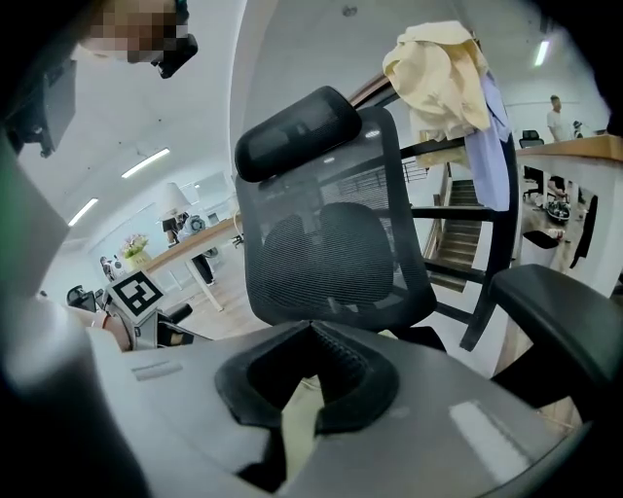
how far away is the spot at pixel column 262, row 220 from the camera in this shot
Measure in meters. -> Approximately 0.393 m.
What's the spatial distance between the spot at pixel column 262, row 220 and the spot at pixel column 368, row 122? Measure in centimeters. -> 37.5 cm or so.
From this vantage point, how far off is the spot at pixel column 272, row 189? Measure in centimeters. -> The depth is 39.1 cm.
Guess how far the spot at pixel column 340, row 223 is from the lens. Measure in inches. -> About 12.0 in from the camera.
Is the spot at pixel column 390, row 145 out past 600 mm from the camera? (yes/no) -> No
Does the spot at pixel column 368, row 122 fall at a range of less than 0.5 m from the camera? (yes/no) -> Yes
